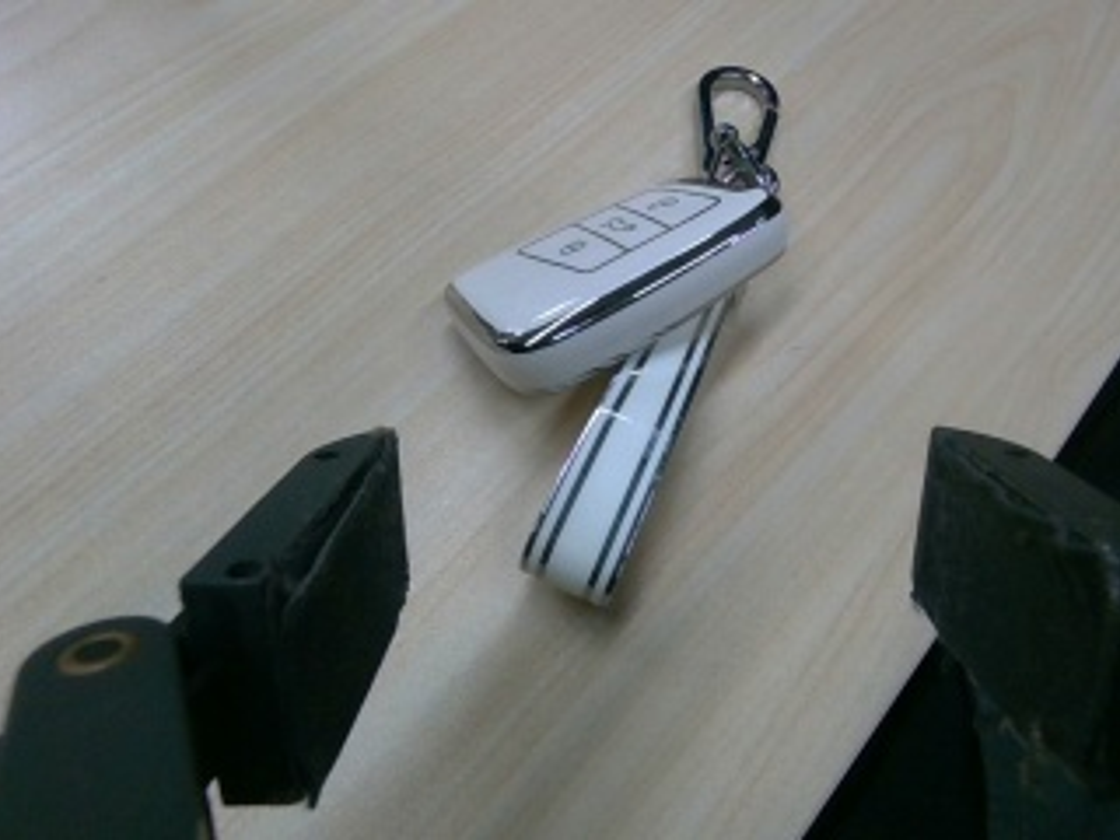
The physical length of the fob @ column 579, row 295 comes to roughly 0.07 m.
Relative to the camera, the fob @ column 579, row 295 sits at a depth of 0.14 m.
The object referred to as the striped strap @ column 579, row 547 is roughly 0.05 m long.
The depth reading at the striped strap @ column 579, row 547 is 0.14 m.
